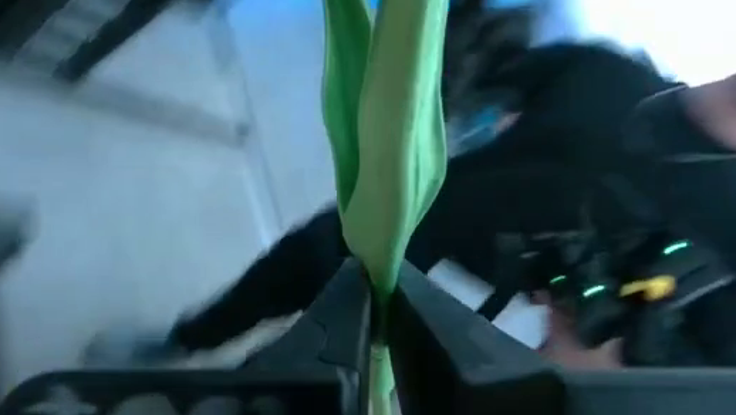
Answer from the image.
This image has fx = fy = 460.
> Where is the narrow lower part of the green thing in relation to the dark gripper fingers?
Between the gripper fingers
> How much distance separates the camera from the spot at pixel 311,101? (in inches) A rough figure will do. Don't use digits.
Ninety-five inches.
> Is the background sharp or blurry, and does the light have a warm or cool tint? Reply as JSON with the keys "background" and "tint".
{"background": "blurry", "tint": "cool"}
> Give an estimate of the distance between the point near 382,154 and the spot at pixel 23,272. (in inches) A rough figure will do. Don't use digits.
Fifty-one inches.
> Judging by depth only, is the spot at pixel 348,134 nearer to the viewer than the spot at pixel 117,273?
Yes.
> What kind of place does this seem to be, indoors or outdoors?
Indoors
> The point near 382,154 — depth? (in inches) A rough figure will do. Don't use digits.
Four inches.
